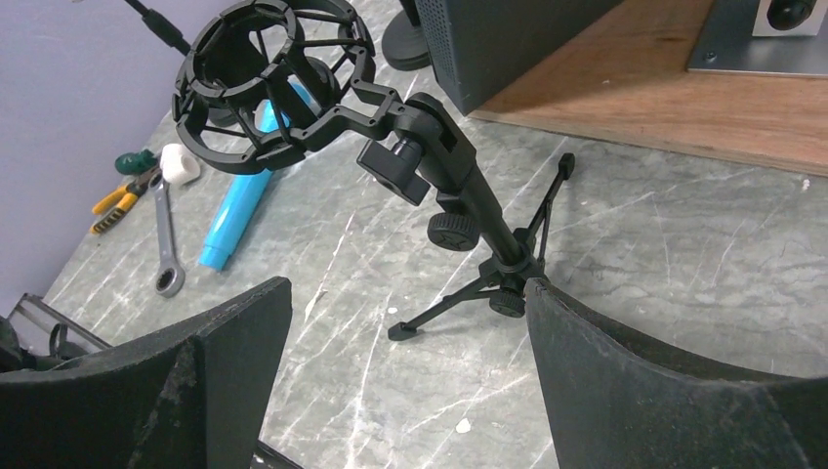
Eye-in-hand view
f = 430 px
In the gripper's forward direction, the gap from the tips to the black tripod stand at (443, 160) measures 3.8 centimeters.
